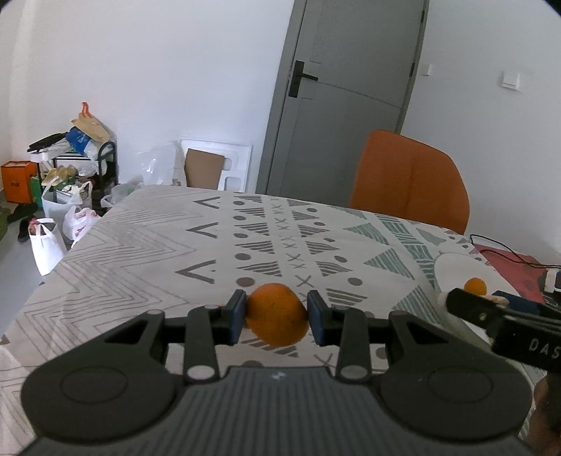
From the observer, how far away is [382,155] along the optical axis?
0.681 m

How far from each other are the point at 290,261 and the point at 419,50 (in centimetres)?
182.3

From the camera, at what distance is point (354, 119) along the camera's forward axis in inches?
59.45

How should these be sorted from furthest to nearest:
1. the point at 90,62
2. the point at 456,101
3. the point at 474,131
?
the point at 90,62
the point at 456,101
the point at 474,131

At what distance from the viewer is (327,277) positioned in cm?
29.1

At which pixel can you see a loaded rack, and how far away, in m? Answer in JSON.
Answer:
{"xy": [69, 182], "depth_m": 1.202}

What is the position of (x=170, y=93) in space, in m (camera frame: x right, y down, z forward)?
(-0.659, -0.866, 1.329)

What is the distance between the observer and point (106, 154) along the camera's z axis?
4.398 feet

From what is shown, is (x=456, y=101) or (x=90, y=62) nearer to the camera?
(x=456, y=101)

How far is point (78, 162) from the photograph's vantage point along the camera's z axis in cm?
128.1

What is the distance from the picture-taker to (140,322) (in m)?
0.084

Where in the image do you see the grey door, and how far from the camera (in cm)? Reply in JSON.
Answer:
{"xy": [344, 101], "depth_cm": 144.7}

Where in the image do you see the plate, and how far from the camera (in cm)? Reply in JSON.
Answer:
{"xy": [456, 268], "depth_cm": 32.8}

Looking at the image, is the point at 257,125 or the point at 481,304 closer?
the point at 481,304

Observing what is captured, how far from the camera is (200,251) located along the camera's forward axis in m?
0.296

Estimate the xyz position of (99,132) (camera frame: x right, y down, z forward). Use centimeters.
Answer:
(-112.6, -64.4, 126.6)

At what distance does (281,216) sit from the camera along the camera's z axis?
1.340ft

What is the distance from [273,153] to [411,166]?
101.4 centimetres

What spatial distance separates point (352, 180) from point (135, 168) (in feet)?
4.770

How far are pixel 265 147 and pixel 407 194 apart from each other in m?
1.036
